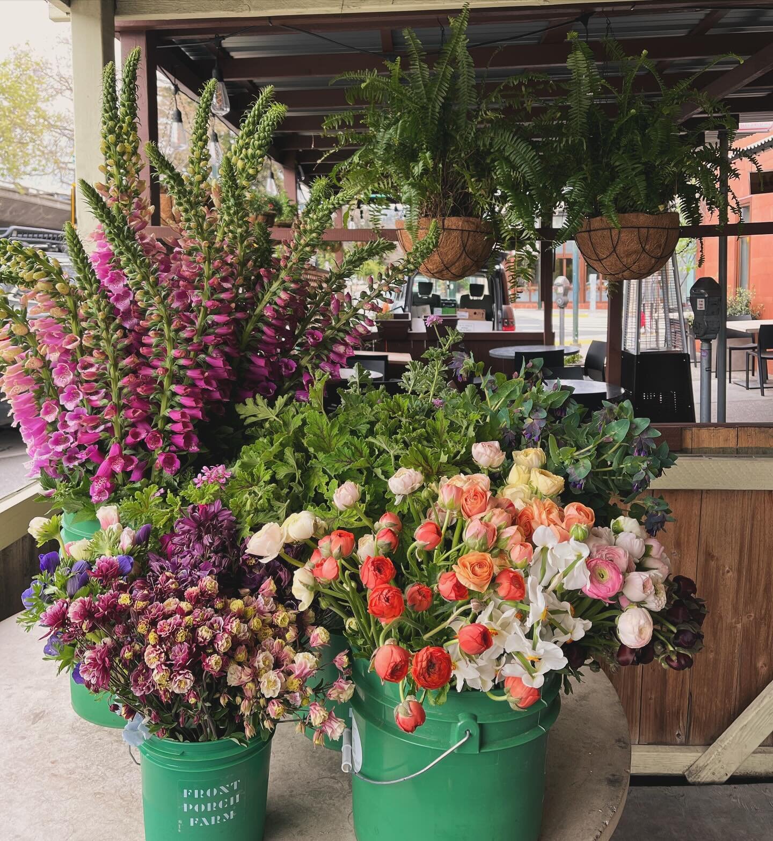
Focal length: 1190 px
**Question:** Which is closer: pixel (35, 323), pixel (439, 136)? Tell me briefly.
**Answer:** Pixel (35, 323) is closest.

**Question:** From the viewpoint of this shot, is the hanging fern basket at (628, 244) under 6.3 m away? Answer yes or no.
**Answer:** Yes

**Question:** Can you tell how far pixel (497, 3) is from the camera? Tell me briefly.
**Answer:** Around 3.93 m.

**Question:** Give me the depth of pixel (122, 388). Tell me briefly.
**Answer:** Looks like 2.57 m.

